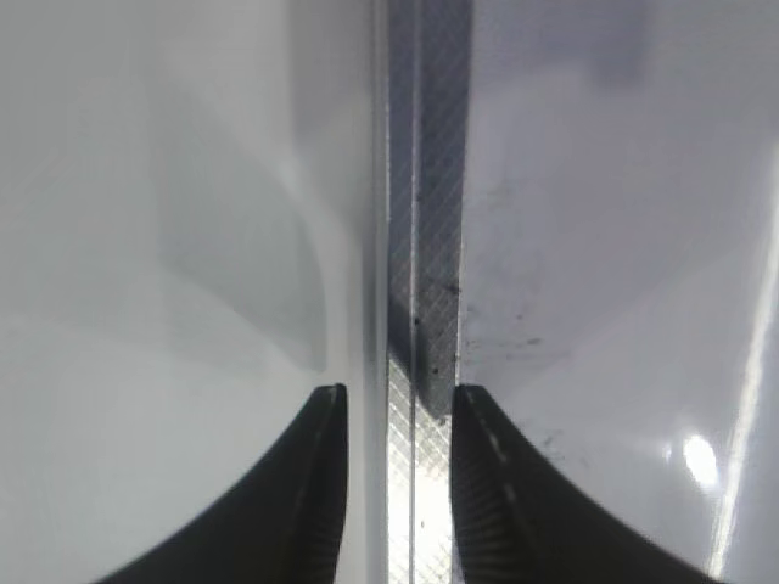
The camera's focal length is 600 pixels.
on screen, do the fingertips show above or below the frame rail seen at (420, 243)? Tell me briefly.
In the image, the fingertips are below the frame rail seen at (420, 243).
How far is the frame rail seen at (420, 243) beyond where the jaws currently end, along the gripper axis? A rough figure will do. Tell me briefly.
The frame rail seen at (420, 243) is 13 mm ahead.
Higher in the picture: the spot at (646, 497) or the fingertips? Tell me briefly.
In the picture, the fingertips appear higher than the spot at (646, 497).
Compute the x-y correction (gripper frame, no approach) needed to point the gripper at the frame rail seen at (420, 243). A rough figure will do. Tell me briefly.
It's 4 mm right and 35 mm up.
